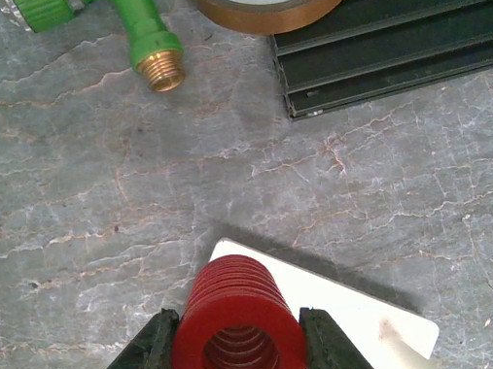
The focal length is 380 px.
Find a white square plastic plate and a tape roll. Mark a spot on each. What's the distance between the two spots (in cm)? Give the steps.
White square plastic plate: at (357, 312), depth ≈ 19.0 cm
Tape roll: at (272, 16), depth ≈ 17.5 cm
Offset in the image plane ≈ 14.8 cm
Depth offset = 19.0 − 17.5 = 1.5 cm
Distance = √(offset in the image plane² + depth offset²) = √(14.8² + 1.5²) = 14.9 cm
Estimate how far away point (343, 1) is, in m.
0.188
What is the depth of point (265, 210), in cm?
20.6
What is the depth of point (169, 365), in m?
0.085
